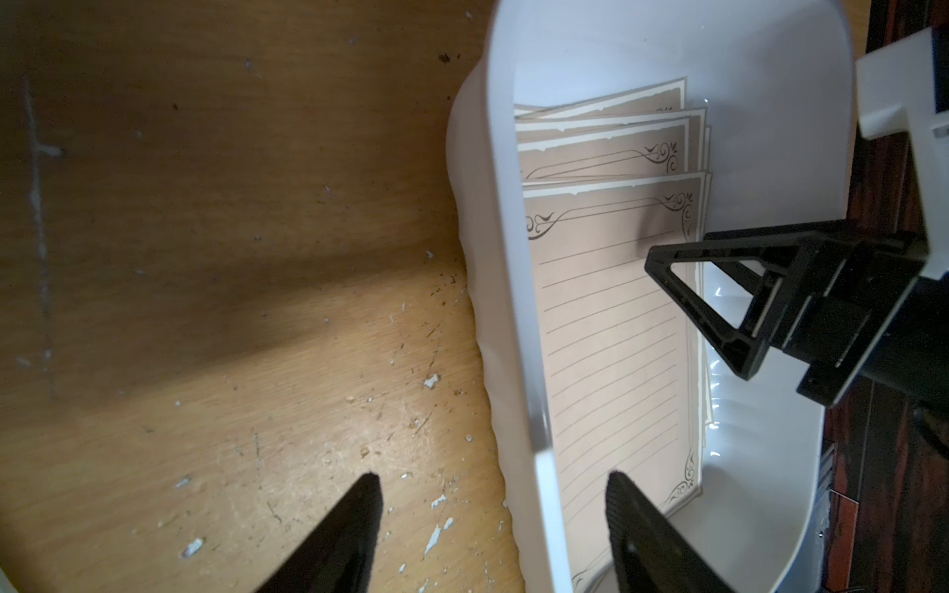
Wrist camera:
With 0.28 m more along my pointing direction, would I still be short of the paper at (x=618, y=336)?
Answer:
Nope.
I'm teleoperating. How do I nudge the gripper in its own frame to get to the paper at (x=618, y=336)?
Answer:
0.085 m right, 0.028 m down, 0.118 m forward.
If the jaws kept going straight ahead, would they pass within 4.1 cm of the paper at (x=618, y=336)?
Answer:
Nope.
